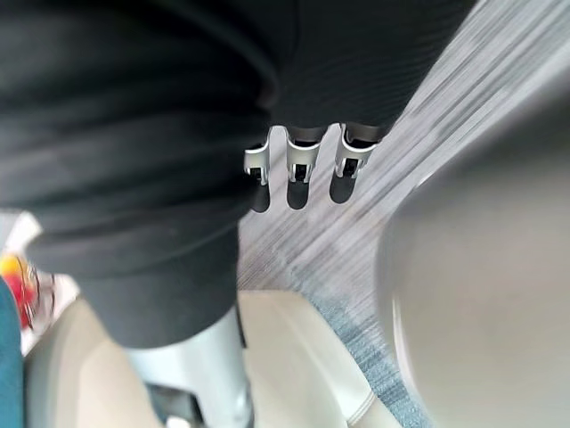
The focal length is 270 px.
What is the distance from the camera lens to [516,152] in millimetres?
163

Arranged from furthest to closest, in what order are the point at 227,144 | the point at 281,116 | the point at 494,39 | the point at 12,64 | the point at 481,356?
the point at 494,39, the point at 481,356, the point at 281,116, the point at 227,144, the point at 12,64

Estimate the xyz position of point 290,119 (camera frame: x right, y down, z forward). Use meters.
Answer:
(0.004, -0.033, 0.085)

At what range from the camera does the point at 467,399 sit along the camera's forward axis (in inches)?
6.09

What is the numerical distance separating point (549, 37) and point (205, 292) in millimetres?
739

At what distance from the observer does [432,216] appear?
18.0cm

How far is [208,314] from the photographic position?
0.067 meters

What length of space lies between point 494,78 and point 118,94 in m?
0.681

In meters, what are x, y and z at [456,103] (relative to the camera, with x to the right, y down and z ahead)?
(0.348, -0.237, 0.529)

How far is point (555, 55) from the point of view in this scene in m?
0.463

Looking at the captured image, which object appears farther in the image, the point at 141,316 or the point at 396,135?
the point at 396,135

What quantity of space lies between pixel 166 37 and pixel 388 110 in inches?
2.77

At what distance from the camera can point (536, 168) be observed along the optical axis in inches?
6.08

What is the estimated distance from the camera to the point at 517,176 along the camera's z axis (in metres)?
0.158

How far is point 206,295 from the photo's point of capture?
0.066 metres

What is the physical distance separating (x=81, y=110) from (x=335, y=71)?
0.187 feet

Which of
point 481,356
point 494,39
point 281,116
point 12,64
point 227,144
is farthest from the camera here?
point 494,39

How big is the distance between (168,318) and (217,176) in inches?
1.37

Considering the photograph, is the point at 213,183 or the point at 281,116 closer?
the point at 213,183

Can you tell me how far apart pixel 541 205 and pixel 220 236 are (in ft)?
0.598

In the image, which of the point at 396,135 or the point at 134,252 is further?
the point at 396,135

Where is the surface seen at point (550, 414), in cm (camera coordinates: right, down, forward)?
(14.5, 10.0, 13.8)

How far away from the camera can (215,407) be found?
2.87 inches
